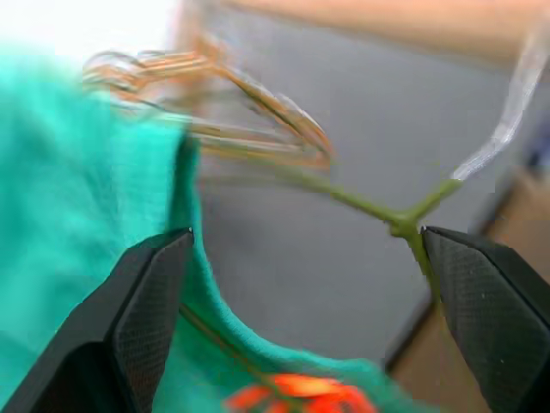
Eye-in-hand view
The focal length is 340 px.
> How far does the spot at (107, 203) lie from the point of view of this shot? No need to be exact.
0.10 meters
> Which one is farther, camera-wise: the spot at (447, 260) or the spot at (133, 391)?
the spot at (447, 260)
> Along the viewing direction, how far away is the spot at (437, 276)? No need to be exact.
0.09 meters
